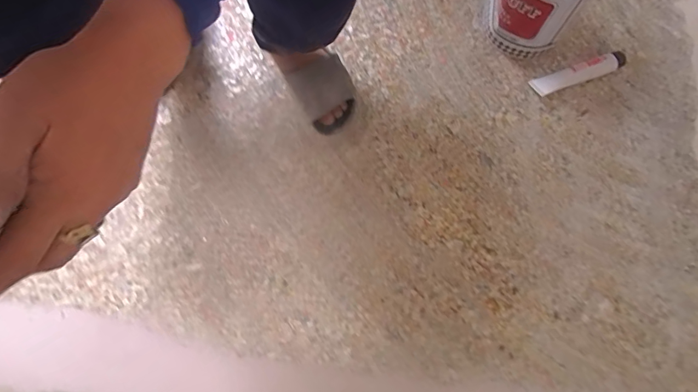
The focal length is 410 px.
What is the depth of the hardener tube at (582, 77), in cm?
76.8
